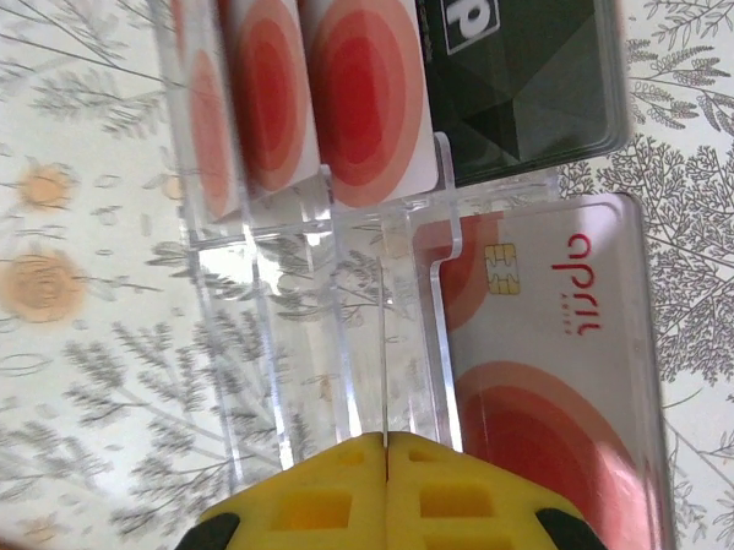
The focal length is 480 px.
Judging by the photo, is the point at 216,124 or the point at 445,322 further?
the point at 216,124

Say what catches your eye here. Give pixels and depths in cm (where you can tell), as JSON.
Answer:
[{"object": "chipped pink card", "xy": [548, 386], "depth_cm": 10.0}, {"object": "credit cards", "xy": [365, 91], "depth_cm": 11.5}, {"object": "black card", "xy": [536, 80], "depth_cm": 9.2}, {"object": "clear slotted rack", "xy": [292, 349]}]

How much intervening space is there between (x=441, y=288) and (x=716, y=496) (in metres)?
0.193

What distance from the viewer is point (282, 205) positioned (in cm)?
18.5

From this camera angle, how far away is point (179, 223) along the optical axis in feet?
0.618

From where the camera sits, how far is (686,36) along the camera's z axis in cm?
19.6

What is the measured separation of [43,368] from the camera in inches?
7.43

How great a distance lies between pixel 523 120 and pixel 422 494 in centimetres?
7.2

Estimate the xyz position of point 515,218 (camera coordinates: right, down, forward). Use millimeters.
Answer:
(31, -12, 100)

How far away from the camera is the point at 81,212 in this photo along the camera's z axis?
18.6cm

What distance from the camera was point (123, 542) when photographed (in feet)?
0.640

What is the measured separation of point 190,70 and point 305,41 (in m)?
0.060

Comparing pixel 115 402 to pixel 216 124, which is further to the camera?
pixel 115 402

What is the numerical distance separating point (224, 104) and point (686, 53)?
0.191 metres

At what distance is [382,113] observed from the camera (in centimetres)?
11.2

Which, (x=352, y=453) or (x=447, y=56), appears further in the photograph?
(x=447, y=56)

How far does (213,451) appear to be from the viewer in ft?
0.640

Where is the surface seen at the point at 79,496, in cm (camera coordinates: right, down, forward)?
(-11.5, 8.9, 19.3)
